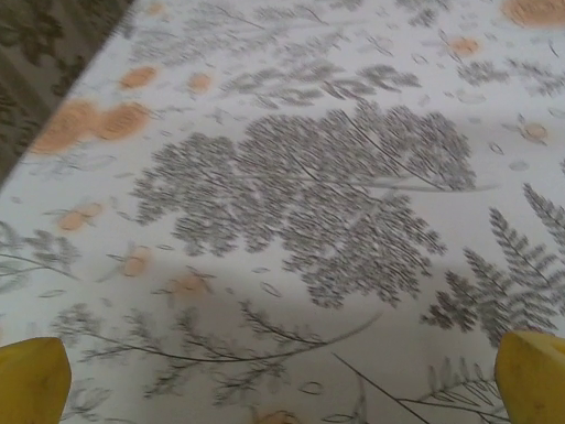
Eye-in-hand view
Operator: What is the distance between the camera and the point at (221, 160)?
[1] 21cm
[2] 10cm
[3] 4cm
Robot: [1]
Operator: What is the distance between the camera and the point at (495, 44)?
[1] 9cm
[2] 22cm
[3] 14cm
[4] 6cm
Robot: [2]
Operator: What is the distance between the camera and the point at (158, 143)?
[1] 88cm
[2] 23cm
[3] 172cm
[4] 45cm
Robot: [2]
Operator: What is the distance between the camera and the point at (428, 282)?
[1] 23cm
[2] 16cm
Robot: [2]
